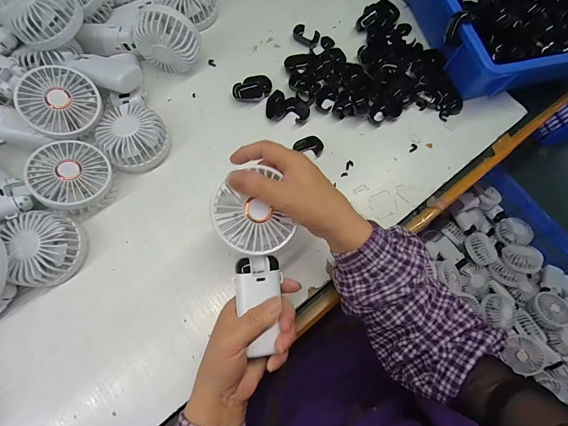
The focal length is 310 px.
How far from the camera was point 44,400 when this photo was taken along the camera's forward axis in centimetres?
34.1

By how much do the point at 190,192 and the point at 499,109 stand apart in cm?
49.8

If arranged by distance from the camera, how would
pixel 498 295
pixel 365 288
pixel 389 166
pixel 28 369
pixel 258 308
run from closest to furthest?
pixel 258 308 < pixel 365 288 < pixel 28 369 < pixel 389 166 < pixel 498 295

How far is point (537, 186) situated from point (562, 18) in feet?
4.270

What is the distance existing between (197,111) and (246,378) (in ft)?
1.201

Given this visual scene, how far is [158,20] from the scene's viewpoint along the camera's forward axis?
0.407 m

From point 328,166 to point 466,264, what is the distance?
64.7 cm

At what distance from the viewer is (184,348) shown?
364 millimetres

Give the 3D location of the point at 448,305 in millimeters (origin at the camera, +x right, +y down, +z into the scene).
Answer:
(166, 94, 314)

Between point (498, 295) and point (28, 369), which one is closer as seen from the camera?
point (28, 369)

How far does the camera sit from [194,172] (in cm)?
43.2

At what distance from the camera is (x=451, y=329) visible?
311mm

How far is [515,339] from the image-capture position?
0.762 m

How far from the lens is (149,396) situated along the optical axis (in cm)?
34.9

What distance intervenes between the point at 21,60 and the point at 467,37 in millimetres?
599

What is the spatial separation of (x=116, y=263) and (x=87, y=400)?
0.151 m

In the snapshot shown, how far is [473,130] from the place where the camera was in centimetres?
48.2

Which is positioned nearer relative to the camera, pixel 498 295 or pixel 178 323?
pixel 178 323

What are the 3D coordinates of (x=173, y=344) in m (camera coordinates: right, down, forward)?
(-0.130, 0.155, 0.365)

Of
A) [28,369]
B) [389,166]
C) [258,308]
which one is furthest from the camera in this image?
[389,166]

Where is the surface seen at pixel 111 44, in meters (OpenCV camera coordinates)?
(-0.251, -0.246, 0.452)

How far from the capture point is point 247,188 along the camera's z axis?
271mm
